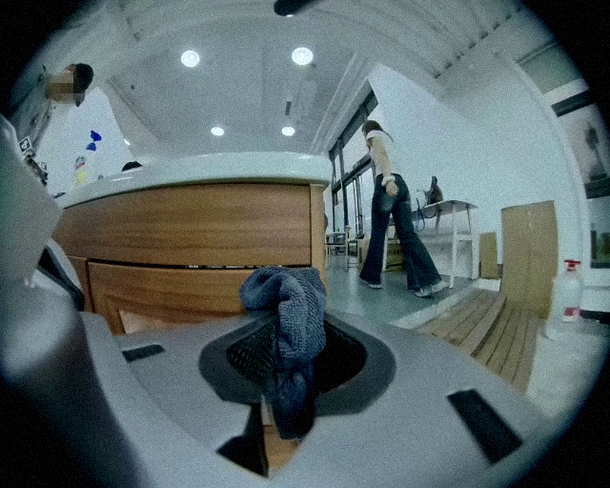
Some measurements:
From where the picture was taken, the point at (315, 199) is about 12.1 cm away.
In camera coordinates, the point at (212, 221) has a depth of 10.5 cm.
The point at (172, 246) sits 9.6 cm from the camera.
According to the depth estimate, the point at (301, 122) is 445.2 cm from the camera.
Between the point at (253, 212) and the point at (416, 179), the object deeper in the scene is the point at (416, 179).
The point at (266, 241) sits 11.3 cm from the camera.
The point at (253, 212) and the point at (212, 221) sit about 3.4 cm from each other.
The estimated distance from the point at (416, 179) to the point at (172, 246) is 267.5 cm.
